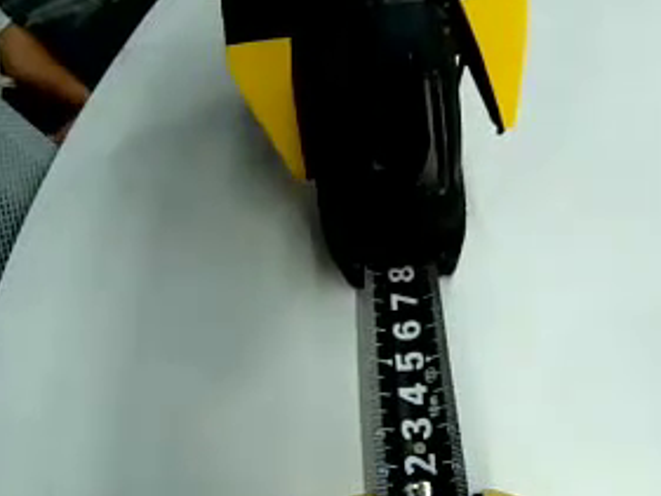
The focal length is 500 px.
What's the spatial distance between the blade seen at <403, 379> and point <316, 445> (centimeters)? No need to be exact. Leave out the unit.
3

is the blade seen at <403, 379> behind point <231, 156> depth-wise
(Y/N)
N.

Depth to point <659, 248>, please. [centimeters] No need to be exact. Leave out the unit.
15

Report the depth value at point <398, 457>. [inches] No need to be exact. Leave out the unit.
5

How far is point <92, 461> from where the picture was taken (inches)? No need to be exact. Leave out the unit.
6

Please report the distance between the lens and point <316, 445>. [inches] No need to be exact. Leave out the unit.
6

